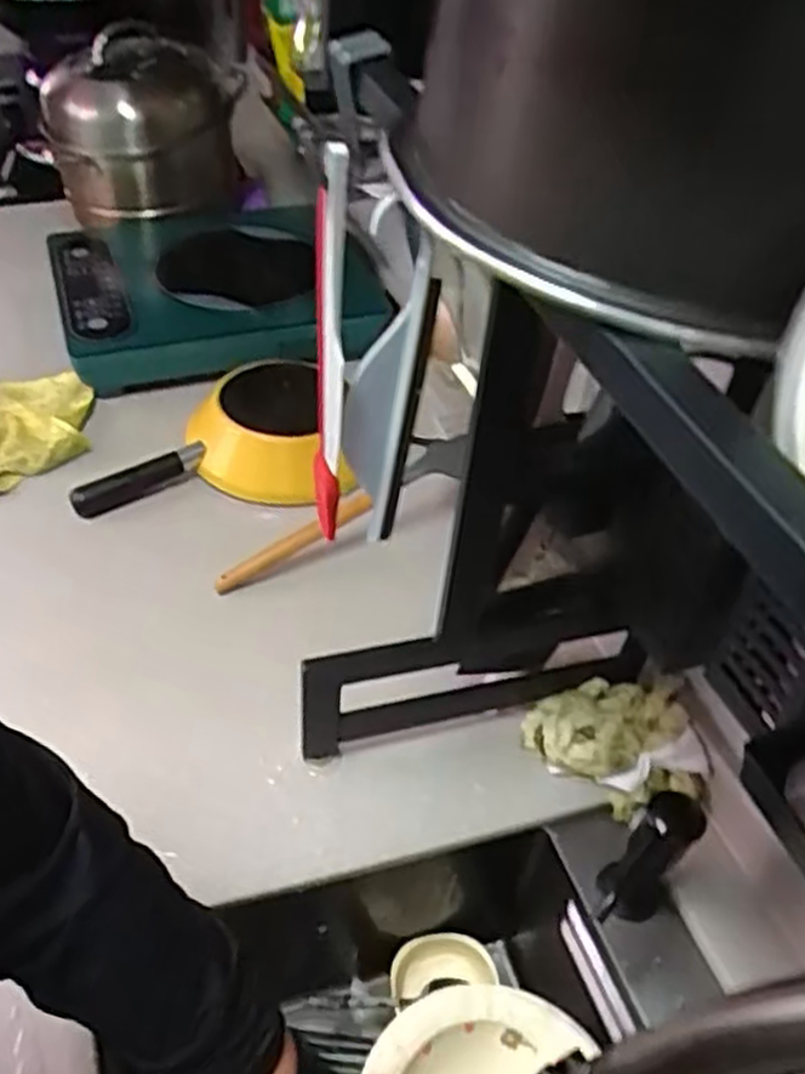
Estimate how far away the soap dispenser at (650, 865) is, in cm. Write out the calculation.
Opposite edges: (689, 796), (600, 923)
True size ≈ 10.8 cm
Size in the image = √((689 - 600)² + (923 - 796)²) = 155 px
Focal length ≈ 890 px
Distance from the camera = focal length · true size / size in the image = 890 · 10.8 / 155 = 62.0 cm
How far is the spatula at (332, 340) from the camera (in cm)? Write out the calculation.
Opposite edges: (334, 139), (324, 538)
True size ≈ 19.4 cm
Size in the image = √((334 - 324)² + (538 - 139)²) = 399 px
Distance from the camera = focal length · true size / size in the image = 890 · 19.4 / 399 = 43.3 cm
